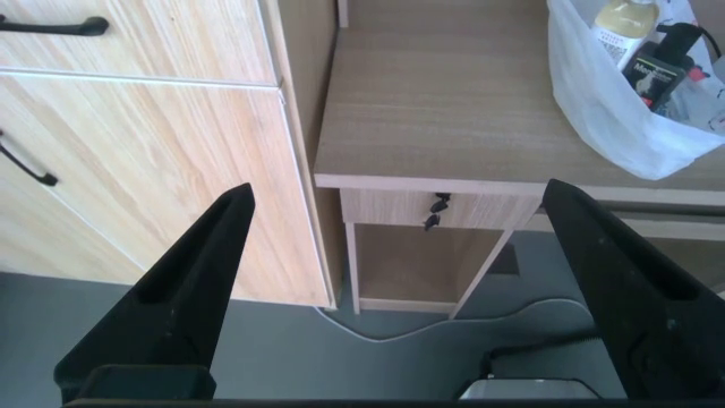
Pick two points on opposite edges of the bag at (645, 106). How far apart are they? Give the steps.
Actual size ≈ 25.4 cm
Edge pixels: (549, 40), (709, 150)
Size in the image = sqrt((709 - 549)^2 + (150 - 40)^2) = 194 px
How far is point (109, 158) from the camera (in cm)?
53.3
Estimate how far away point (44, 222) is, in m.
0.752
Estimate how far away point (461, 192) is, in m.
0.486
